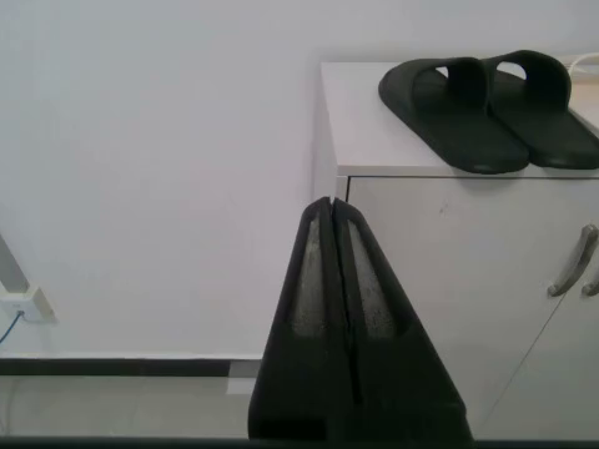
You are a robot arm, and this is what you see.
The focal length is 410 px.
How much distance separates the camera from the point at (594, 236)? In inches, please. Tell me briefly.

The point at (594, 236) lies at roughly 13.6 inches from the camera.

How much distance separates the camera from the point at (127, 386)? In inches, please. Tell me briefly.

The point at (127, 386) lies at roughly 34.7 inches from the camera.

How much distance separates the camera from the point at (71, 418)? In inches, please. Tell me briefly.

The point at (71, 418) lies at roughly 32.7 inches from the camera.

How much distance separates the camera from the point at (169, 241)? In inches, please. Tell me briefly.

The point at (169, 241) lies at roughly 26.6 inches from the camera.

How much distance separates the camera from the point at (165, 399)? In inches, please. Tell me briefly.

The point at (165, 399) lies at roughly 34.1 inches from the camera.

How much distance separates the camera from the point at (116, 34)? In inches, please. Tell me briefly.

The point at (116, 34) lies at roughly 19.3 inches from the camera.

